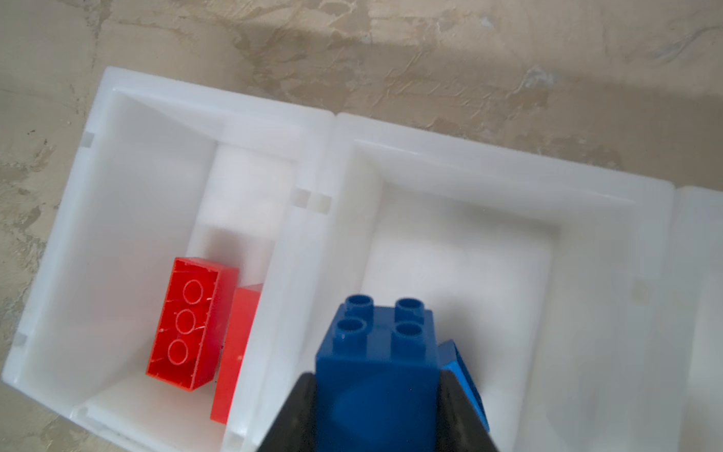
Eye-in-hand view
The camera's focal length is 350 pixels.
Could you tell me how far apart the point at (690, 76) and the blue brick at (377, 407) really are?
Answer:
9.0 inches
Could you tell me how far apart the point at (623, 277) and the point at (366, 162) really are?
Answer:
4.0 inches
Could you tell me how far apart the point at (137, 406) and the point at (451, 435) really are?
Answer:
7.6 inches
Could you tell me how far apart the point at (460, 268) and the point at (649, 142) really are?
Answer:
4.8 inches
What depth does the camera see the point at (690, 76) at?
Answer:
6.9 inches
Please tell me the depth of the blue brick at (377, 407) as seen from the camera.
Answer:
3.4 inches
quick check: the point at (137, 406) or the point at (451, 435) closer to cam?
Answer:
the point at (451, 435)
